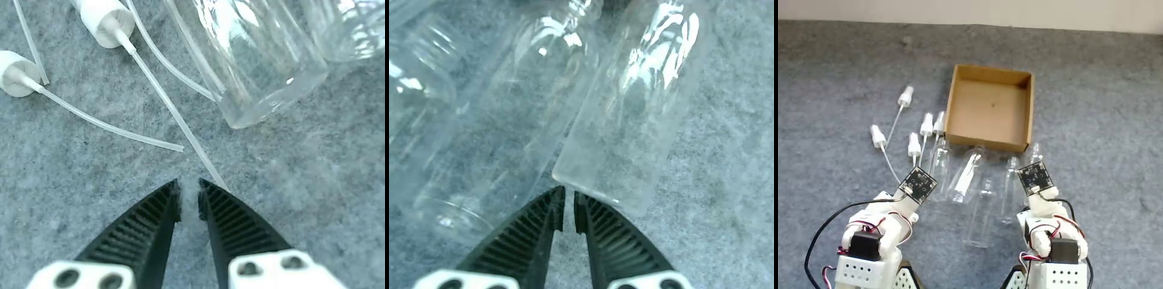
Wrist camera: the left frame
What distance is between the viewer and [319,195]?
121 millimetres

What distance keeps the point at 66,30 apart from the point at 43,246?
0.414ft

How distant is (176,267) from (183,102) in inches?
3.28

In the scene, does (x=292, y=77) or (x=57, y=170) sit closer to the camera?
(x=292, y=77)

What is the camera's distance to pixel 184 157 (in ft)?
0.453

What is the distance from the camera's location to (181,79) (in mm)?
140

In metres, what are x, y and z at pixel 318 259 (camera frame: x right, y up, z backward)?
(0.056, -0.051, -0.120)

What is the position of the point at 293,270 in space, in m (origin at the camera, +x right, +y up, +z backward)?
(0.027, -0.033, -0.072)

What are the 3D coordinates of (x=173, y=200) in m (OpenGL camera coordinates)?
(-0.008, -0.024, -0.116)

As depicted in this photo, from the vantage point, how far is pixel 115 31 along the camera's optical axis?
134 mm

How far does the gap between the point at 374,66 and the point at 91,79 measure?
13.9 centimetres

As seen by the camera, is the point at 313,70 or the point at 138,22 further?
the point at 138,22

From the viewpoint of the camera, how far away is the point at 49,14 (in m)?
0.160

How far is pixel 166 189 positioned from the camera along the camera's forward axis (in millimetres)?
120

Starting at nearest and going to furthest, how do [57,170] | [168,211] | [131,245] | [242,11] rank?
[131,245] < [168,211] < [242,11] < [57,170]

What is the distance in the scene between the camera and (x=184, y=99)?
0.139 metres

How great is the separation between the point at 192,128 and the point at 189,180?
27mm

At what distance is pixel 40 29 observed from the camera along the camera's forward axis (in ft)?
0.530

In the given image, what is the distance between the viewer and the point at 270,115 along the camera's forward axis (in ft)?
0.419

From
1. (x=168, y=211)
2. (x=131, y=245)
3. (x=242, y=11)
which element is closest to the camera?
(x=131, y=245)

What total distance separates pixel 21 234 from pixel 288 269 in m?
0.159

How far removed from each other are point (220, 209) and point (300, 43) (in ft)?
0.269
